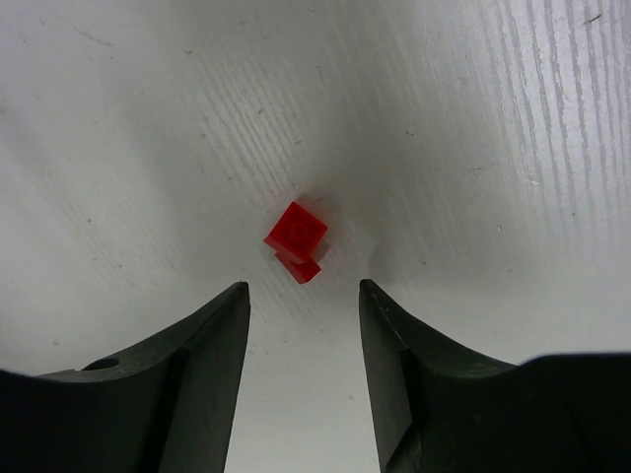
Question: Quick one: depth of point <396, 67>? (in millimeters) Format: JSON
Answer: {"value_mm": 116}

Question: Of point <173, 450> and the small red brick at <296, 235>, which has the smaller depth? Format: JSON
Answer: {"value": "point <173, 450>"}

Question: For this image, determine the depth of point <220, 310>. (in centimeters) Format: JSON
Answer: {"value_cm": 10.9}

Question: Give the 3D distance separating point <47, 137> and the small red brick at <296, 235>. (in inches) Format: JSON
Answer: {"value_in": 4.3}

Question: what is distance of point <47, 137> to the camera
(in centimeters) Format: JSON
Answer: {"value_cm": 15.5}

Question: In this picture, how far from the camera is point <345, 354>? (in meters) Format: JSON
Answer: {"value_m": 0.181}

